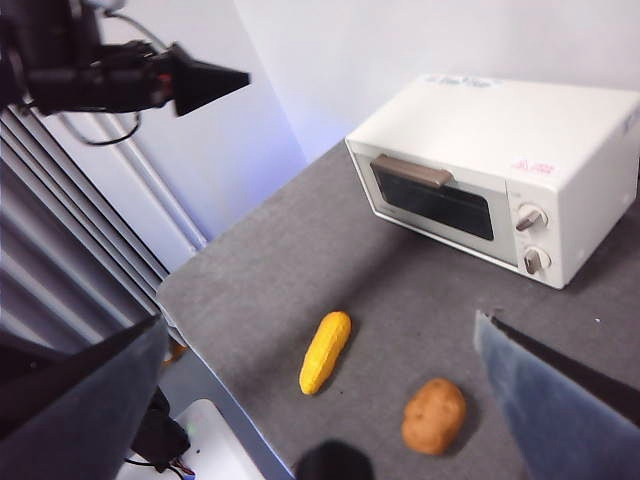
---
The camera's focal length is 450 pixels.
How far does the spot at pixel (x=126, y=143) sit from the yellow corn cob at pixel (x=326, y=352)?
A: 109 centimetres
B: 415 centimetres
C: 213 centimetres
A
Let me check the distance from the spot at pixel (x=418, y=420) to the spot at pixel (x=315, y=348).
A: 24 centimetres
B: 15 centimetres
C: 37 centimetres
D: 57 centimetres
D
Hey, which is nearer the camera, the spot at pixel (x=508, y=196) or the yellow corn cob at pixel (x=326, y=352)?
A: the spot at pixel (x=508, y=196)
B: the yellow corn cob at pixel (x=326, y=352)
A
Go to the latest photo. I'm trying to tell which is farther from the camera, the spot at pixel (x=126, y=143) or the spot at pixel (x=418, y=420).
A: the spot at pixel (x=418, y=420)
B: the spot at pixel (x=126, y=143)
B
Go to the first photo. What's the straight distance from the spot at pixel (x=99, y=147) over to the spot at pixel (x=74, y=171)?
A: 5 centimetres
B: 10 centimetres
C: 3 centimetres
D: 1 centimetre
B
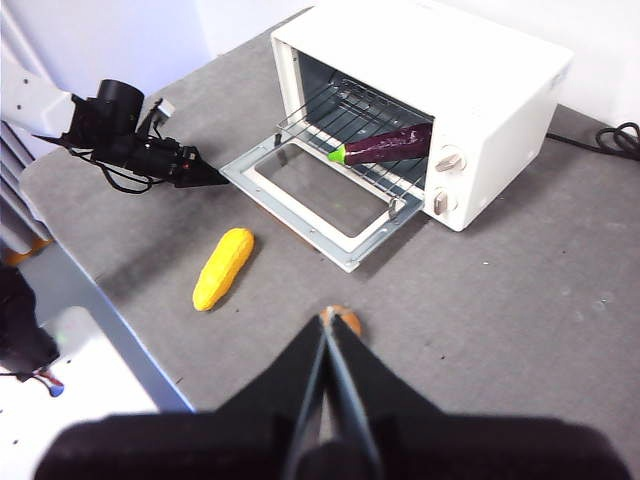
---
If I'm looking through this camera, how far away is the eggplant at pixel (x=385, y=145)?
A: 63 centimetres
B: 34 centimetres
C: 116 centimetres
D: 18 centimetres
A
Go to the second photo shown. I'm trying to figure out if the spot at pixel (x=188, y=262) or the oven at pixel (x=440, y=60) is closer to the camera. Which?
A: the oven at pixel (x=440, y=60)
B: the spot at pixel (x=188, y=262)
A
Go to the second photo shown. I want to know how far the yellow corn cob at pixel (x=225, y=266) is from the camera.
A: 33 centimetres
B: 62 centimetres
B
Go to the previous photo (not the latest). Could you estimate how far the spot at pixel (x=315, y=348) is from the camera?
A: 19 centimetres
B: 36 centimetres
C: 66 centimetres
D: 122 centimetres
C
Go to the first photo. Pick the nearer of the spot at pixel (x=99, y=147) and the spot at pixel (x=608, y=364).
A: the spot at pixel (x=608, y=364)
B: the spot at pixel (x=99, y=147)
A
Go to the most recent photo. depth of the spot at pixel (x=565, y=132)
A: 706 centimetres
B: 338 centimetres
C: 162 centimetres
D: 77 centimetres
D
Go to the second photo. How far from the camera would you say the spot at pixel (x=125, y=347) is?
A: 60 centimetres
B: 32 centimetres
A
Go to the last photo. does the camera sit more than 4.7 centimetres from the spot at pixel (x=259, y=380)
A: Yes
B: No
A
